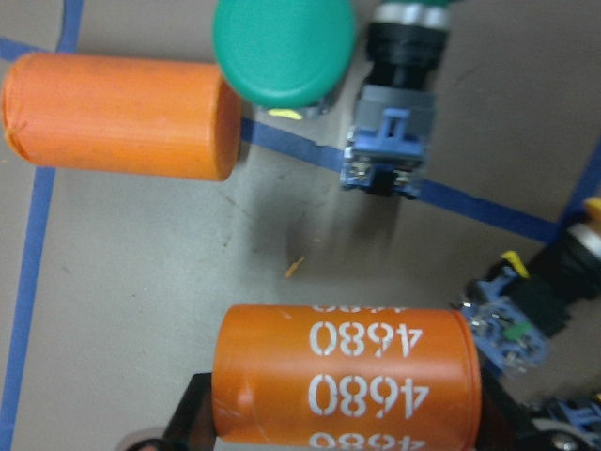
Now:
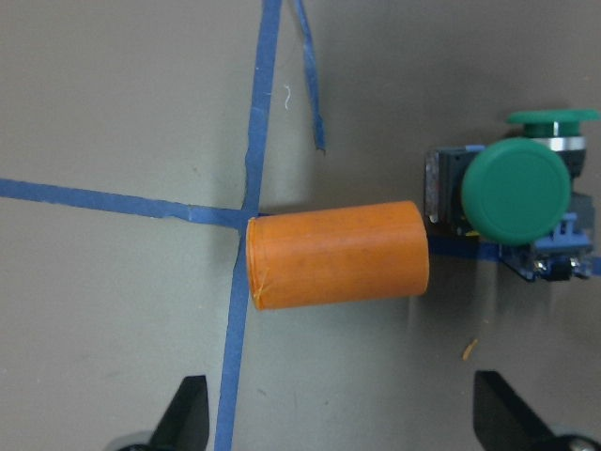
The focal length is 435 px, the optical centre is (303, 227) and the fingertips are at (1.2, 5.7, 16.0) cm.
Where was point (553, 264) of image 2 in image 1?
[376, 173]
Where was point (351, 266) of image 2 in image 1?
[120, 120]
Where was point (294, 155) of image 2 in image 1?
out of view
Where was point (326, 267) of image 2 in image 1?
[91, 116]
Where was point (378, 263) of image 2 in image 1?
[153, 122]
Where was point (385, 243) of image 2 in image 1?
[164, 100]
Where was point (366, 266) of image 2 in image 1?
[138, 123]
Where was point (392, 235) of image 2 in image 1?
[176, 92]
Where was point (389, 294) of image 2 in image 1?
[175, 171]
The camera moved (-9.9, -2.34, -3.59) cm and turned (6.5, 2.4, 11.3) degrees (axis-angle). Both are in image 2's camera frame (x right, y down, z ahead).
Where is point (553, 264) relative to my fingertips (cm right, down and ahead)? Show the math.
In image 1: (376, 173)
Lens distortion: small
Without the rotation = (376, 173) rotated by (-6.5, -2.4, -11.3) degrees = (350, 211)
Shift in x = 350 - 553 = -203 px
Pixels from centre = 350 - 303 = 47 px
Depth = (focal length × move right - pixels from centre × move ahead) / shift = (435 × (-9.9) - 47 × (-3.59)) / (-203) = (-4306.5 - (-168.73)) / (-203) = -4137.77 / (-203) = 20.4 cm
Right of the camera = (x - centre x) × depth / focal length = (553 - 303) × 20.4 / 435 = 11.7 cm
Down from the camera = (y - centre y) × depth / focal length = (264 - 227) × 20.4 / 435 = 1.7 cm
Offset = (right, down, depth) - fingertips = (11.7, 1.7, 20.4) - (1.2, 5.7, 16.0) = (10.5, -4.0, 4.4) cm
Would the fingertips close on that exact spot? no
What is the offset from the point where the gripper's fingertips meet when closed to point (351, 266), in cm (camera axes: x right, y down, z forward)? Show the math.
In image 1: (120, 120)
Lens distortion: small
Without the rotation = (120, 120) rotated by (-6.5, -2.4, -11.3) degrees = (89, 209)
Shift in x = 89 - 351 = -262 px
Pixels from centre = 89 - 303 = -214 px
Depth = (focal length × move right - pixels from centre × move ahead) / shift = (435 × (-9.9) - (-214) × (-3.59)) / (-262) = (-4306.5 - 768.26) / (-262) = -5074.76 / (-262) = 19.4 cm
Right of the camera = (x - centre x) × depth / focal length = (351 - 303) × 19.4 / 435 = 2.1 cm
Down from the camera = (y - centre y) × depth / focal length = (266 - 227) × 19.4 / 435 = 1.7 cm
Offset = (right, down, depth) - fingertips = (2.1, 1.7, 19.4) - (1.2, 5.7, 16.0) = (0.9, -4.0, 3.4) cm
Would the fingertips close on that exact spot? no
